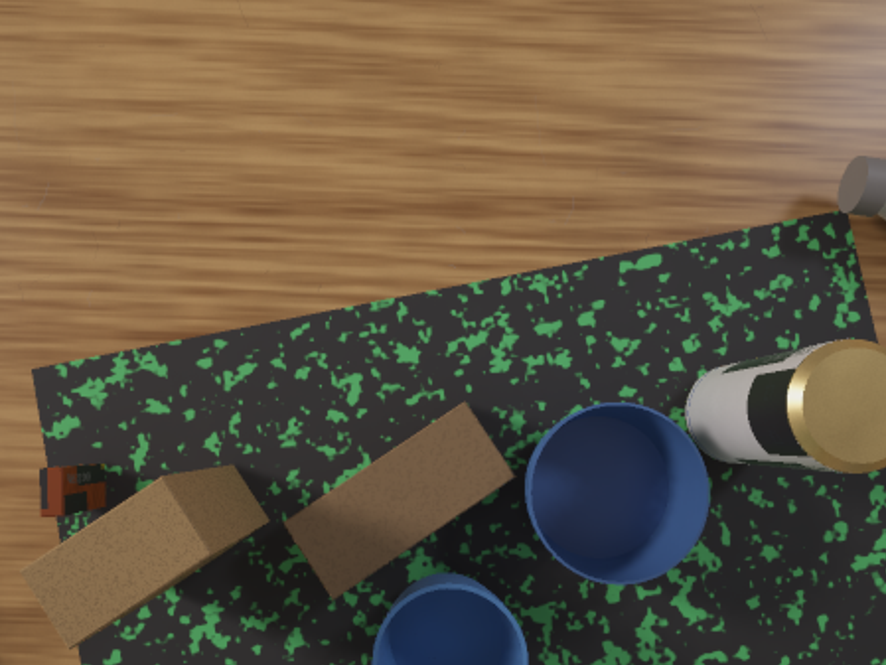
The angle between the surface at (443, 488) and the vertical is 90°.
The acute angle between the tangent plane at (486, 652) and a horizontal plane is 0°.
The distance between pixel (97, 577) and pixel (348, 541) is 5 inches.
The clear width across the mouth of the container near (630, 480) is 3 inches.
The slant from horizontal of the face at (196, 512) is 89°.
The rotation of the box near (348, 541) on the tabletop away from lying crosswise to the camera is 34°.
